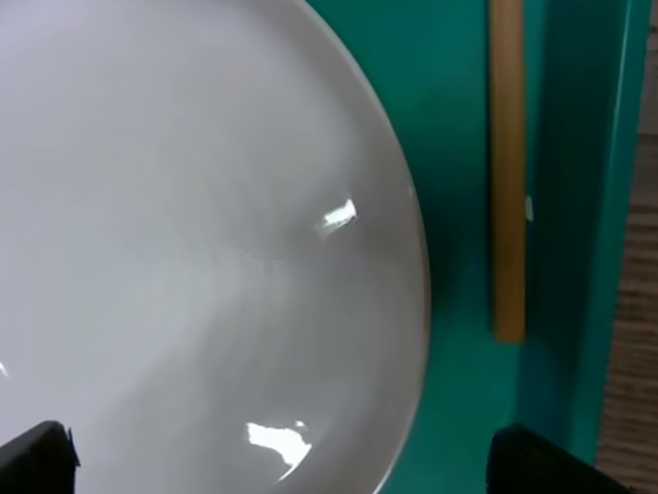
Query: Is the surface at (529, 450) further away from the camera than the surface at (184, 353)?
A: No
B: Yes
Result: A: No
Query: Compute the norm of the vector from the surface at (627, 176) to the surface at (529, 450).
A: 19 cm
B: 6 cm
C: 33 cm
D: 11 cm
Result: B: 6 cm
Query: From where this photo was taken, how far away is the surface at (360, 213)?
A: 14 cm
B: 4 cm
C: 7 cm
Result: A: 14 cm
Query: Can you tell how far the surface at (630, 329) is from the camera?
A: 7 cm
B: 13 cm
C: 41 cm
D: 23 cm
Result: B: 13 cm
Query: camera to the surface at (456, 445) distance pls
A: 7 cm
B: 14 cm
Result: B: 14 cm
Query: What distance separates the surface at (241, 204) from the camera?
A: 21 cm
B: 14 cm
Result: B: 14 cm
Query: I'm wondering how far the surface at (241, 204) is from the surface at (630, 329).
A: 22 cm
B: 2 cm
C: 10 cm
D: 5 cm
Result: C: 10 cm
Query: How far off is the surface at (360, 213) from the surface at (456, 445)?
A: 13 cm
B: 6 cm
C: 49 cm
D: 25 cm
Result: B: 6 cm
